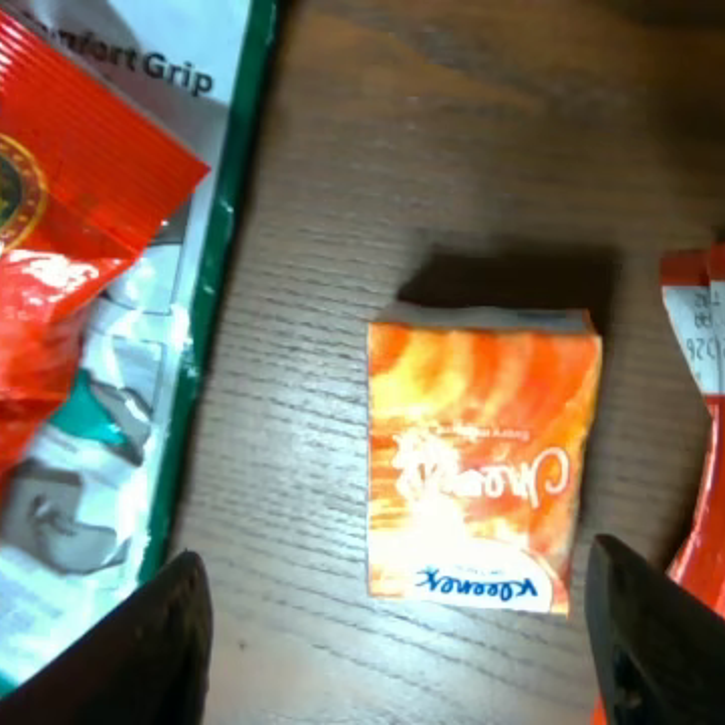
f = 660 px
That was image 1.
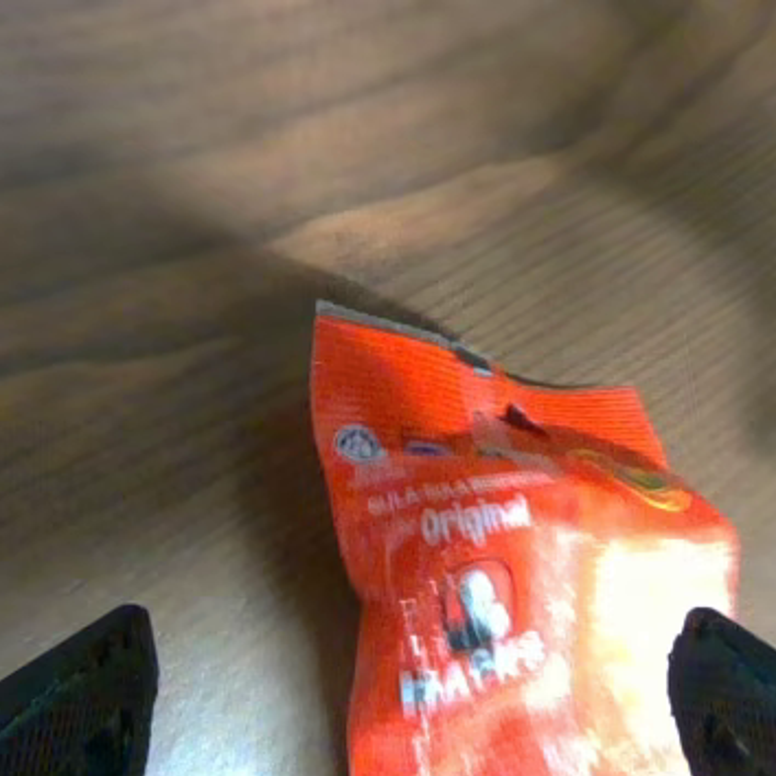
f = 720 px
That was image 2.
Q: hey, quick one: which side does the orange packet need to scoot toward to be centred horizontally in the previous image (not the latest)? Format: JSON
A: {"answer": "left"}
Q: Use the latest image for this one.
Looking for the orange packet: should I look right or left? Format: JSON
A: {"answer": "right"}
